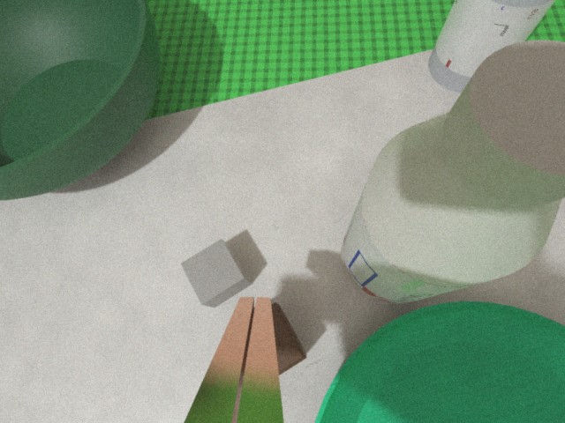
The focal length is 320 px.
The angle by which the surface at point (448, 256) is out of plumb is 26°.
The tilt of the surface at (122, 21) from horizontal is 54°.
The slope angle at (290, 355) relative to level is 0°.
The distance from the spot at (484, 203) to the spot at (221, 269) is 12 cm.
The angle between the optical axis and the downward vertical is 21°.
